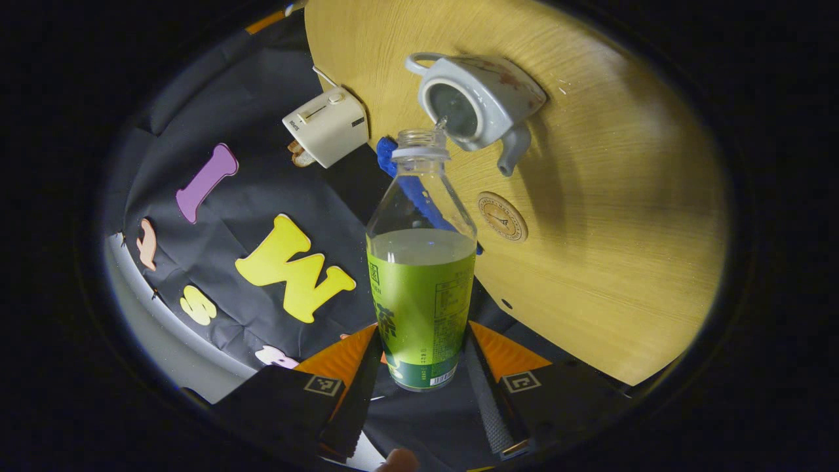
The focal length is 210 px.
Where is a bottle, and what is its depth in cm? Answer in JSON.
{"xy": [421, 228], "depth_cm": 9.1}
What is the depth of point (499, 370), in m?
0.076
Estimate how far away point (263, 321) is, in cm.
58.3
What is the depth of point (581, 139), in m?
0.106
